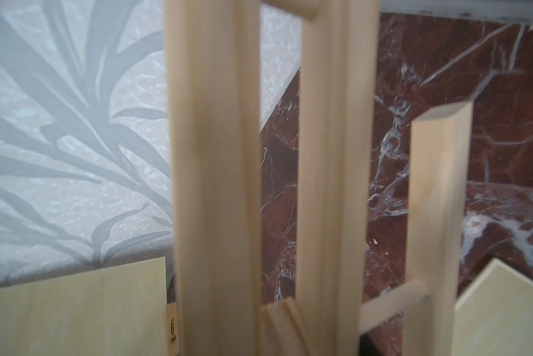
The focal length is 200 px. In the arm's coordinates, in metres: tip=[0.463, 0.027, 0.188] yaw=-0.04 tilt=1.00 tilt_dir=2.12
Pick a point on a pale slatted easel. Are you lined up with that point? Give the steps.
Pale slatted easel: at (314, 324)
Where the gripper would land, going straight down: (383, 269)
Offset right in the picture ≈ 0.031 m (as if seen from straight overhead; perspective puts the point's pixel left of the landing spot)
Offset up in the picture ≈ -0.002 m
Picture right, in the arm's axes = (cos(yaw), sin(yaw)) = (cos(-0.04), sin(-0.04)) = (0.999, -0.040)
Picture up, in the arm's axes = (-sin(yaw), cos(yaw)) = (0.040, 0.999)
Move = offset right * picture right + offset up * picture up = 0.031 * (0.999, -0.040) + (-0.002) * (0.040, 0.999) = (0.031, -0.003) m
Target = tip + move = (0.463, 0.027) + (0.031, -0.003) = (0.494, 0.024) m
Distance to move = sqrt(0.031^2 + (-0.003)^2) = 0.031 m
Lined up (within 0.02 m)? 0.031 >= 0.02, so no
